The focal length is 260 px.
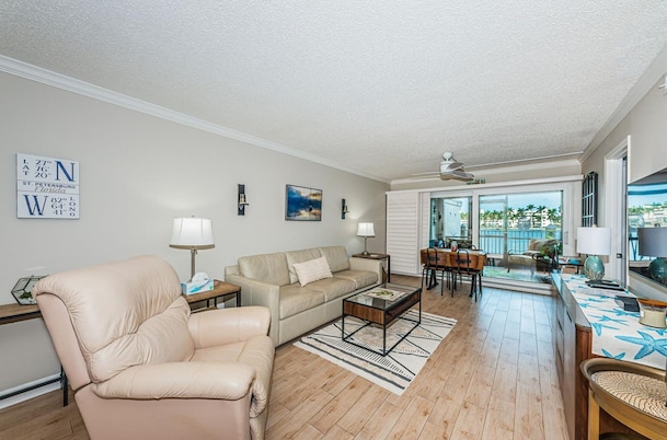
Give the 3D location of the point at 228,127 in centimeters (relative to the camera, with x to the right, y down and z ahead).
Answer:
(-131, -115, 320)

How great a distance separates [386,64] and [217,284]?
8.77ft

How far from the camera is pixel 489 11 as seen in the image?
1369mm

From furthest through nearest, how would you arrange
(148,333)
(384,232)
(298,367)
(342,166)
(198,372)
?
(384,232)
(342,166)
(298,367)
(148,333)
(198,372)

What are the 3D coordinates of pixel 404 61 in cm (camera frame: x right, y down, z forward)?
(51, -113, 183)

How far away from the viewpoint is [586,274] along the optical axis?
2416mm

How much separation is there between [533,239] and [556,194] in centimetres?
93

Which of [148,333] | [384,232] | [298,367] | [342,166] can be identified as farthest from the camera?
[384,232]

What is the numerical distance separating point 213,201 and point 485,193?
517 cm

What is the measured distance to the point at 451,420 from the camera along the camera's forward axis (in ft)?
5.69

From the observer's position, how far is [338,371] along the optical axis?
90.4 inches

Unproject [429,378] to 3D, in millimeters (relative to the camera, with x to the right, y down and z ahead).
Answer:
(835, 1368, 2198)

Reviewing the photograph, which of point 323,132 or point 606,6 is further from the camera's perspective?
point 323,132

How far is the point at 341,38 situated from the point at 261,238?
9.04 feet

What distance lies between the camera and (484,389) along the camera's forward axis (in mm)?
2061

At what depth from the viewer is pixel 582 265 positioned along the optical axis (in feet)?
12.3

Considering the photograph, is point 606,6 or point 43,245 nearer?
point 606,6

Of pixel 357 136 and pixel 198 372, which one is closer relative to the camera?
pixel 198 372

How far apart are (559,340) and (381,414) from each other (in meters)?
1.79

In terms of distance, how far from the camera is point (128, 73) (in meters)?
2.07

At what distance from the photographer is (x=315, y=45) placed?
5.48 ft

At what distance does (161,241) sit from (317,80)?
2.25 metres

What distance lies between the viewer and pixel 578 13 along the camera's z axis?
1.37 metres
